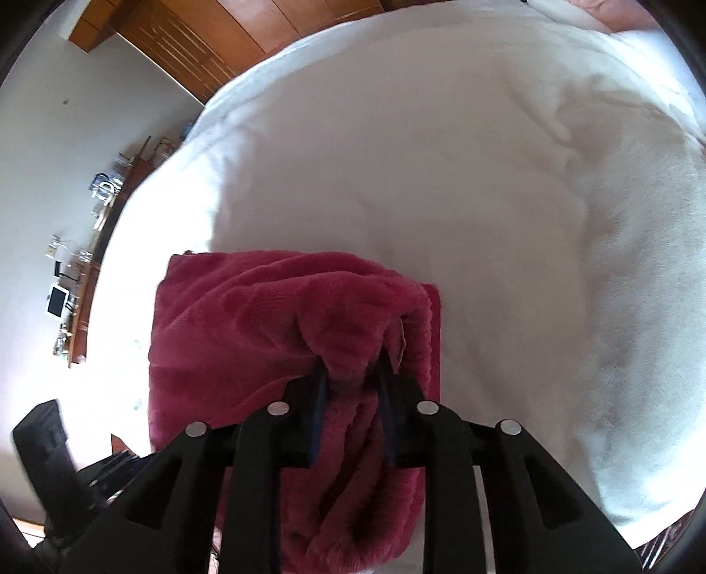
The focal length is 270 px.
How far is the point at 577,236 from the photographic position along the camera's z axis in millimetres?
171

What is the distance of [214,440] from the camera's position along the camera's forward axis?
0.233ft

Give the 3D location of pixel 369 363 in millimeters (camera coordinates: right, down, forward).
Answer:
(9, 33, 122)

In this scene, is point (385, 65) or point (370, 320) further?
point (385, 65)

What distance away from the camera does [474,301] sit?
20.0 centimetres

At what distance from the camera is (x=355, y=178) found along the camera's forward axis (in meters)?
0.287

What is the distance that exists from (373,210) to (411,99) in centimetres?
18.0

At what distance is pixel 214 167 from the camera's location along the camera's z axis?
41.8 centimetres

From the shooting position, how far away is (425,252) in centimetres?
23.0

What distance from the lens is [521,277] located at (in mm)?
188

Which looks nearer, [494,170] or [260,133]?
[494,170]

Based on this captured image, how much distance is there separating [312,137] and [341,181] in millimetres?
108

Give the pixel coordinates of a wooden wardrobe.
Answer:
[211,40]

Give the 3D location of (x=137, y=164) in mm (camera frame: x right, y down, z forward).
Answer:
(-1881, -1122, 1657)

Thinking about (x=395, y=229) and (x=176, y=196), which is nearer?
(x=395, y=229)

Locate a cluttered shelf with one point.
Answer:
(86,285)

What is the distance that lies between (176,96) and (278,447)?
4.274 meters

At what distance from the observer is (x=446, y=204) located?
0.234 m

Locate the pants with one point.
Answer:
(247, 327)

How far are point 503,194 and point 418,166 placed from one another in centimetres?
9.3
